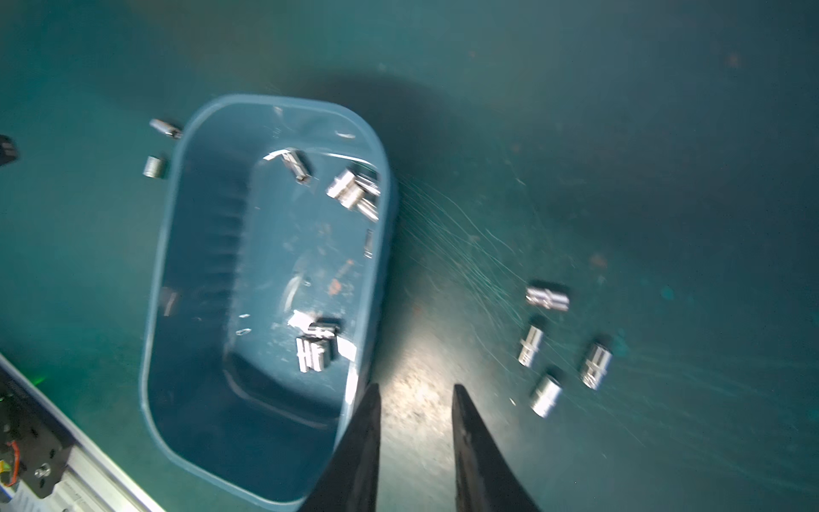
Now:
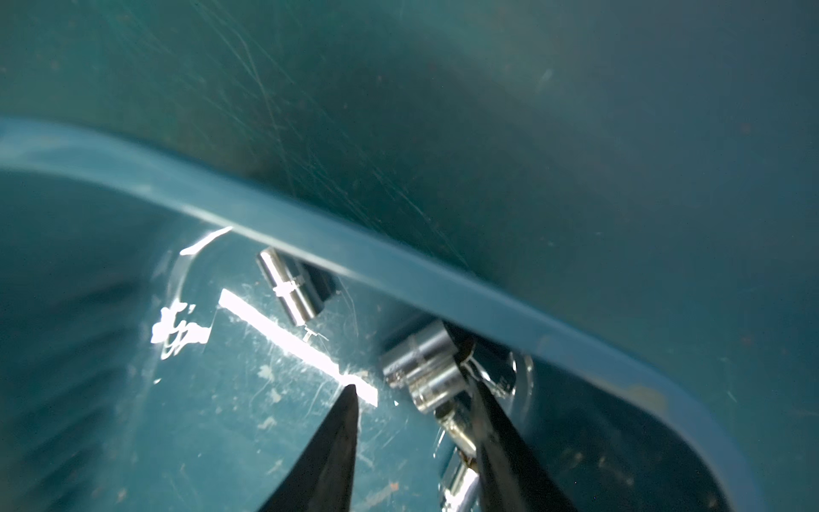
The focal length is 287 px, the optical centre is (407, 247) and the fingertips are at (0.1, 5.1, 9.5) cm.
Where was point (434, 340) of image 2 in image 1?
[350, 178]
